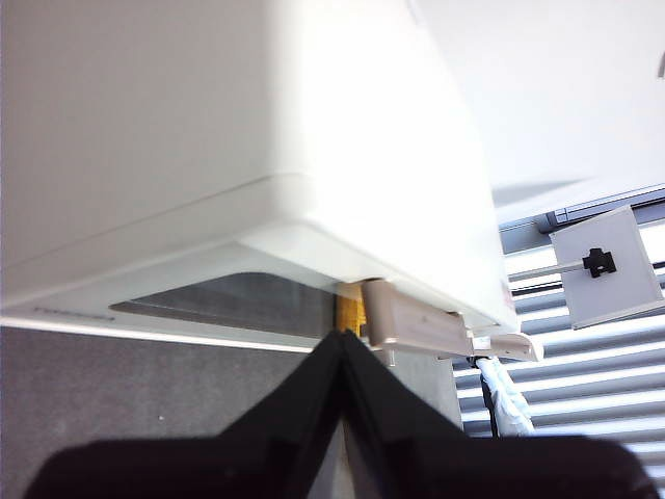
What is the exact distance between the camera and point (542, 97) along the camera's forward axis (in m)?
0.81

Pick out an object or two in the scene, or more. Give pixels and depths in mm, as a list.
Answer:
- beige bar handle (417, 326): 217 mm

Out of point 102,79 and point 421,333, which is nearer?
point 102,79

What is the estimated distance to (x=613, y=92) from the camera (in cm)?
82.7

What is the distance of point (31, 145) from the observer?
0.19 m

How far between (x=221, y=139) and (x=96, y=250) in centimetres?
5.8

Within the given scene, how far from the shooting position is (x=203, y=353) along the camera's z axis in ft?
1.18

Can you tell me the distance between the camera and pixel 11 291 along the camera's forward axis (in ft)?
0.58

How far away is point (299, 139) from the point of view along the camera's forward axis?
0.437 ft

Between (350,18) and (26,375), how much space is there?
239 millimetres

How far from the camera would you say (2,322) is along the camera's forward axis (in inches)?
8.37

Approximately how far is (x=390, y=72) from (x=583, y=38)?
1.943 ft

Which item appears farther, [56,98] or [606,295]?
[606,295]

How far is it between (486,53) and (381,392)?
0.69 metres

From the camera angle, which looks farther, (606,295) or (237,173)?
(606,295)

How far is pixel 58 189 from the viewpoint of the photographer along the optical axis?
172 millimetres

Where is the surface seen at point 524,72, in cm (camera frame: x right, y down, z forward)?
(28.3, -27.4, 72.9)

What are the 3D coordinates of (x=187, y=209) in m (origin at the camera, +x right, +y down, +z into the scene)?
(-0.044, -0.012, 0.137)
